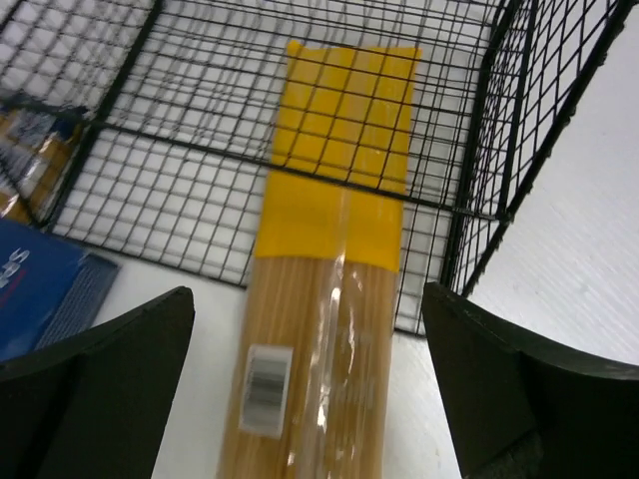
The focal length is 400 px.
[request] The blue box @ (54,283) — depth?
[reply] Roughly 8.0 inches
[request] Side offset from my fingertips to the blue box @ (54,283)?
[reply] 5.2 inches to the left
